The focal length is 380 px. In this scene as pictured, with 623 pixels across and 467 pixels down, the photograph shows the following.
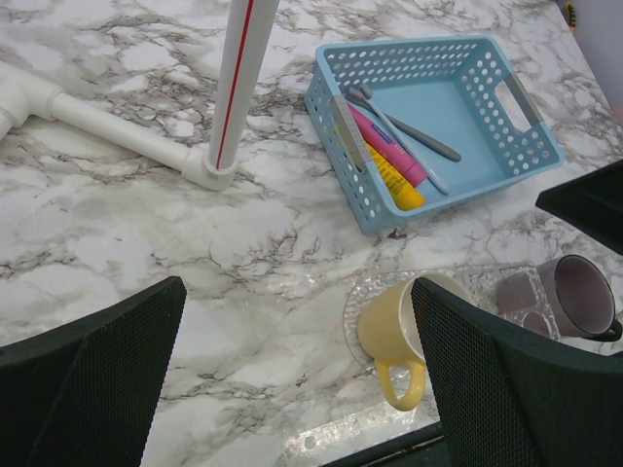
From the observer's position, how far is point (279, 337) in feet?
1.226

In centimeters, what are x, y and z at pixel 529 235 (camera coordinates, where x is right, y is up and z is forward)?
(30.7, 0.3, 54.2)

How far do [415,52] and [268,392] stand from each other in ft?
1.442

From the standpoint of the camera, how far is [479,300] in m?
0.471

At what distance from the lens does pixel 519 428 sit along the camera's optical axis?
7.3cm

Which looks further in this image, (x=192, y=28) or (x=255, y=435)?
(x=192, y=28)

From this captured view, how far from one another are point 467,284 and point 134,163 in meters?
0.406

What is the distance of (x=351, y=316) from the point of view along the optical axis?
0.406 meters

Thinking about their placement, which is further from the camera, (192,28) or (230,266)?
(192,28)

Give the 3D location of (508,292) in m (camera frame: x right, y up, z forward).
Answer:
(0.234, -0.065, 0.458)

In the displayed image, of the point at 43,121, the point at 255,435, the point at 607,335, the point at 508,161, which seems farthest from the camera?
the point at 508,161

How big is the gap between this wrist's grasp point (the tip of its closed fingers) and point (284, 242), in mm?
261

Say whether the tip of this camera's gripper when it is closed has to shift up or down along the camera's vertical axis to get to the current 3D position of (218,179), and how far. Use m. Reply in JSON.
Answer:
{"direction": "up", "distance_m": 0.076}

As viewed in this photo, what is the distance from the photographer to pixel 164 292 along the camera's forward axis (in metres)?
0.132

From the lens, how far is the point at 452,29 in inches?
25.56

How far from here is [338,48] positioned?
418 mm

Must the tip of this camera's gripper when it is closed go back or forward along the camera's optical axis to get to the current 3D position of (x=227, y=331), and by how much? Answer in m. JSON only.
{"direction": "forward", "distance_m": 0.209}

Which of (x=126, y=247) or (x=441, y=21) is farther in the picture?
(x=441, y=21)

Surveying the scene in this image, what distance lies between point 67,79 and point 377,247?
1.231 ft

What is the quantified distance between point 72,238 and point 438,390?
341 millimetres

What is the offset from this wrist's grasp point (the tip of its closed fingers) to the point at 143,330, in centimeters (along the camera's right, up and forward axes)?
(-4.6, -0.9, -3.3)

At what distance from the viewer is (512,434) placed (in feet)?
0.249

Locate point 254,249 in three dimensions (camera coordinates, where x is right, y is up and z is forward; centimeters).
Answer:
(-6.2, -1.2, 39.5)

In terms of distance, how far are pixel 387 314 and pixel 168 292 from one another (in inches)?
8.80

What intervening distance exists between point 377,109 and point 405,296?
11.17 inches

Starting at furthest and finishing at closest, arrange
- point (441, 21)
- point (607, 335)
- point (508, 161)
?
1. point (441, 21)
2. point (508, 161)
3. point (607, 335)

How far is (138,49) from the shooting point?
428 millimetres
